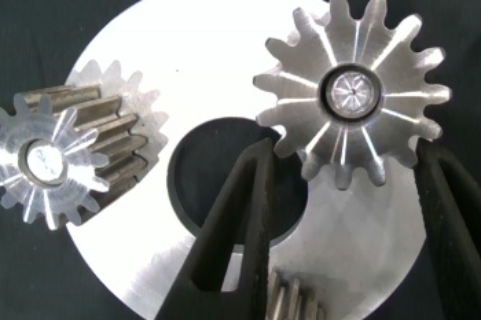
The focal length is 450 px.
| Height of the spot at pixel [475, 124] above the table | 0.0 centimetres. |
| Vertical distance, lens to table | 15.5 centimetres. |
